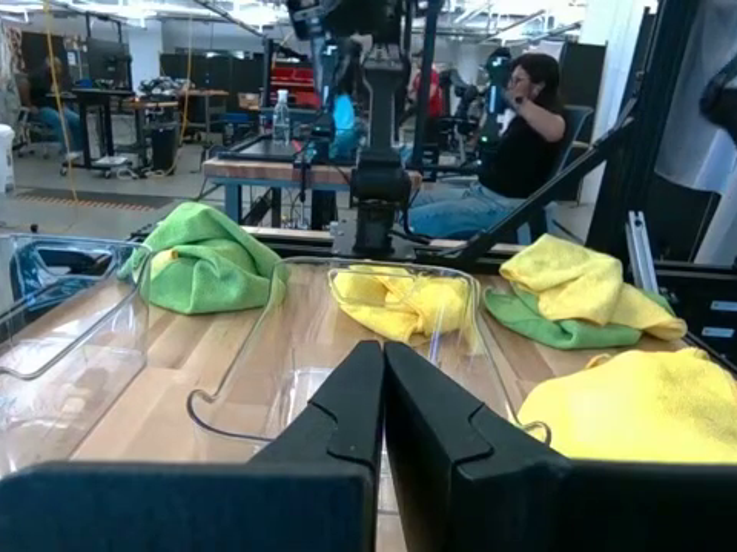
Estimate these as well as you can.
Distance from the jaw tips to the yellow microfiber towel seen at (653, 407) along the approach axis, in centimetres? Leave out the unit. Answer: 16.4
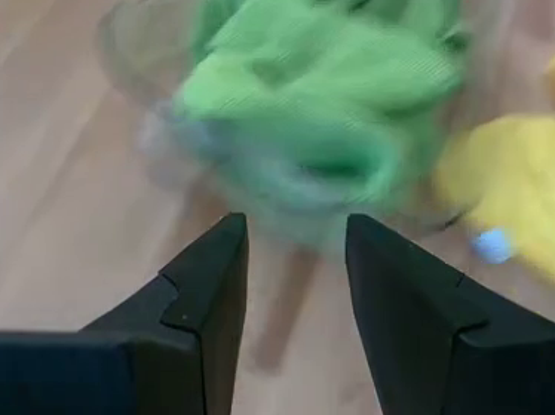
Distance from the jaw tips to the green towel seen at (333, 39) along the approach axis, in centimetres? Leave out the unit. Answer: 13.6
